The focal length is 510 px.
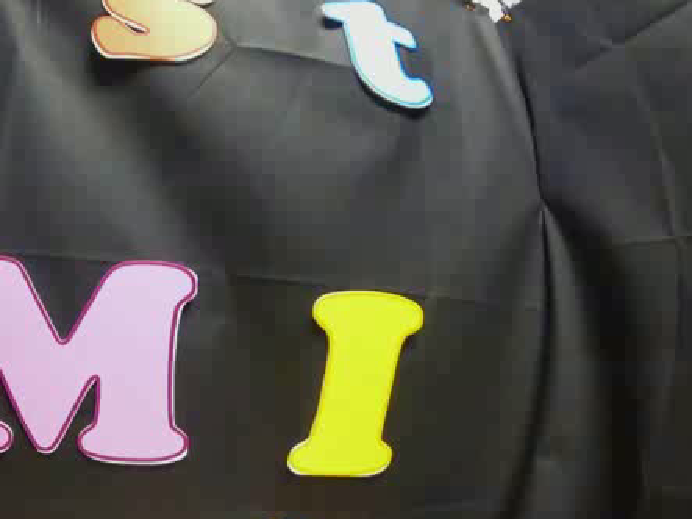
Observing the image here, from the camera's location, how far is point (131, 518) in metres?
0.57

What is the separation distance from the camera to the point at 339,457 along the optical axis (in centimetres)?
69.3

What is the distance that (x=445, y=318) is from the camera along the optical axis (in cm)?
78.2

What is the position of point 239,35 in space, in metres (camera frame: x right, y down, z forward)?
(-0.129, -0.401, 0.714)

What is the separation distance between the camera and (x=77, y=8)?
0.61m

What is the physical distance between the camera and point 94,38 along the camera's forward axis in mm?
619

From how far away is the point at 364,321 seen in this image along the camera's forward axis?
721 millimetres

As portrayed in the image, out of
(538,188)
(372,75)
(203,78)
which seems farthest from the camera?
(538,188)

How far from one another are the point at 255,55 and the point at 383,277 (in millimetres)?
419

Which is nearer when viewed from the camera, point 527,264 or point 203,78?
point 203,78

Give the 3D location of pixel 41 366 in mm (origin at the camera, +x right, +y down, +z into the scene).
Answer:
(-373, 152, 526)

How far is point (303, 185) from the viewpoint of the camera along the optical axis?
710mm

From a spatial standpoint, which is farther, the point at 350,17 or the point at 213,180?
the point at 350,17

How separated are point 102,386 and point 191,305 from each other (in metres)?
0.17

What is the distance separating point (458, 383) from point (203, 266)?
1.481ft

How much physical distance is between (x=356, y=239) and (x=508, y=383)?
15.17 inches

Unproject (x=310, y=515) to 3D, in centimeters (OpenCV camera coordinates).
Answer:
(-2.2, 42.7, 67.4)

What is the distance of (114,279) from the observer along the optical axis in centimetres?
58.0

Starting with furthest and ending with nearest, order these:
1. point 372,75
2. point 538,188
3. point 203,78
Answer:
point 538,188, point 372,75, point 203,78

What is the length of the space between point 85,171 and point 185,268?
200 millimetres

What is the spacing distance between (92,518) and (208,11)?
0.90 meters

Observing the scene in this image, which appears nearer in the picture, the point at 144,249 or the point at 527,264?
the point at 144,249

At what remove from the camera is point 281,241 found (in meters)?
0.69
